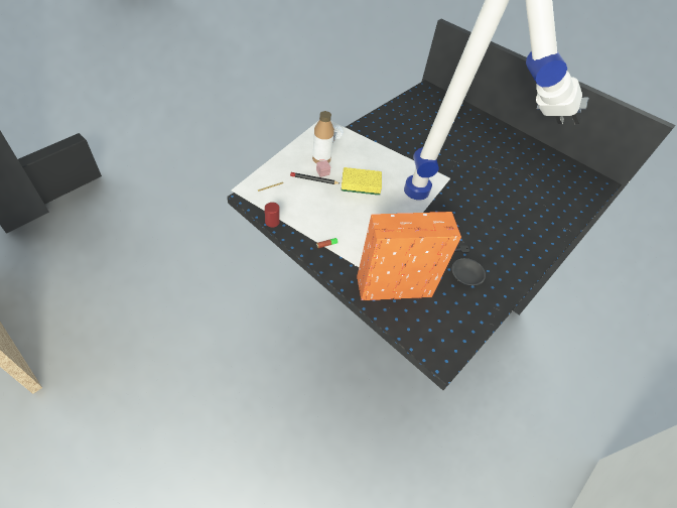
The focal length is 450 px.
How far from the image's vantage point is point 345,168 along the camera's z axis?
122.3 cm

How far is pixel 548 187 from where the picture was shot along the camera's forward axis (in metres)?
1.292

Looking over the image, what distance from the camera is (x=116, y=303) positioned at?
1.736 metres

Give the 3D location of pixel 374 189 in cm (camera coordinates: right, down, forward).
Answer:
(9.4, -17.0, 119.5)

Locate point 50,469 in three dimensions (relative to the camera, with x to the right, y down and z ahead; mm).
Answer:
(-904, 677, 1360)

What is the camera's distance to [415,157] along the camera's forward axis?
1.151 m

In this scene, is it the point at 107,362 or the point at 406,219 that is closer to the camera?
the point at 406,219

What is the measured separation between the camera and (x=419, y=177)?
3.831 feet

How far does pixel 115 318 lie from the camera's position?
1698 millimetres

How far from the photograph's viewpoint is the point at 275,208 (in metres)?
1.072

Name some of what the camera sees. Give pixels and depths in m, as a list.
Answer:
- box (406, 254): 0.883 m
- bottle (323, 138): 1.192 m
- cylinder (272, 214): 1.067 m
- bowl (468, 271): 1.076 m

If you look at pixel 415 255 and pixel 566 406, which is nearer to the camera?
pixel 415 255

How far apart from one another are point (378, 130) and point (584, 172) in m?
0.609

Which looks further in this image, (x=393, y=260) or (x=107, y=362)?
(x=107, y=362)

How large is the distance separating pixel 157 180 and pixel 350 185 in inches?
53.56

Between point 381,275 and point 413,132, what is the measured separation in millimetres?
640

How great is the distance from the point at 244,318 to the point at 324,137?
0.866 metres

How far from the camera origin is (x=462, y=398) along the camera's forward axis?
1.649m
